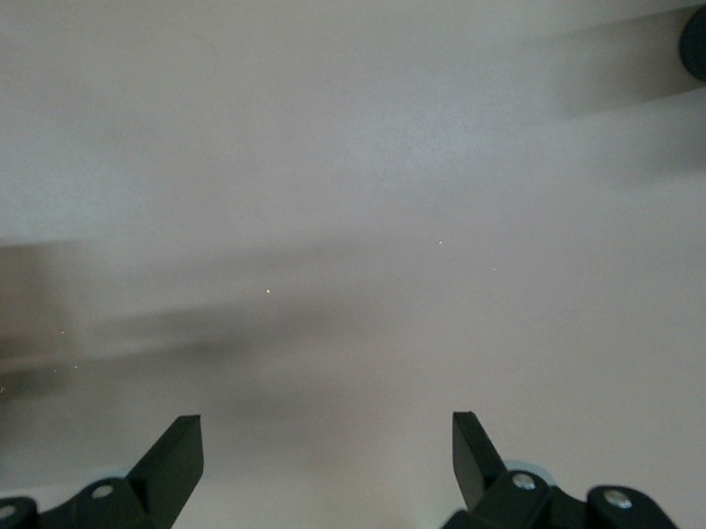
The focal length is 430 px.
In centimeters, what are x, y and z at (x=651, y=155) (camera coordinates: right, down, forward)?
(38.2, -14.3, 54.6)

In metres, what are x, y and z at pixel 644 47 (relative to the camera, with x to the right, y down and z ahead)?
(0.357, -0.270, 0.523)

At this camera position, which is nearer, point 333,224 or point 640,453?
point 333,224

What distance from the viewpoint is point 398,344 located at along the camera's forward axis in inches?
23.83

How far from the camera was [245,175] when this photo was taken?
57.0 cm

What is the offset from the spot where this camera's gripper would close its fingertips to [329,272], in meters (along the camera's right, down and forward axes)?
(-0.026, -0.051, 0.427)

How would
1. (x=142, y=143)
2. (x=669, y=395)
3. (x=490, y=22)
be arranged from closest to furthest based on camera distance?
(x=490, y=22) < (x=142, y=143) < (x=669, y=395)

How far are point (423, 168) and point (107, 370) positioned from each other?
0.54 meters

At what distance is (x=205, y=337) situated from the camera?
24.20 inches

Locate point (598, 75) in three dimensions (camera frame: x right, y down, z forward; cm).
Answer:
(30.5, -24.0, 53.1)

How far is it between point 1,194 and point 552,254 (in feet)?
2.50

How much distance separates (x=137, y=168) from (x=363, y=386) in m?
0.44

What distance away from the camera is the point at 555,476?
63.4 centimetres

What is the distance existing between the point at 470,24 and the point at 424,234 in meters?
0.27

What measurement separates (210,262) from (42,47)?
348 mm

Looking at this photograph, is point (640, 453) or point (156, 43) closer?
point (156, 43)

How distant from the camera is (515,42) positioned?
0.53 m

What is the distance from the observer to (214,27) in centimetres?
53.7

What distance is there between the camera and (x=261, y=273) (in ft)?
1.95

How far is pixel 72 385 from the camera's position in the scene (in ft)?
2.09

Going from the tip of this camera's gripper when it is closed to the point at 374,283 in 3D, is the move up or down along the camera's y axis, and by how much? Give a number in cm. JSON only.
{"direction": "up", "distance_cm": 3.6}

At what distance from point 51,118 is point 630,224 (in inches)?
30.92

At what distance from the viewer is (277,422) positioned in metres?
0.64

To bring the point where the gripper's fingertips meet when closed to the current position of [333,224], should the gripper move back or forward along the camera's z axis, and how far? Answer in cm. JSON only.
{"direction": "forward", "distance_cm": 41.4}

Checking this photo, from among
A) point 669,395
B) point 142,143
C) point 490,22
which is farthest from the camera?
point 669,395

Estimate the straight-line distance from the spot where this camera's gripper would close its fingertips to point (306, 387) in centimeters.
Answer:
47.8
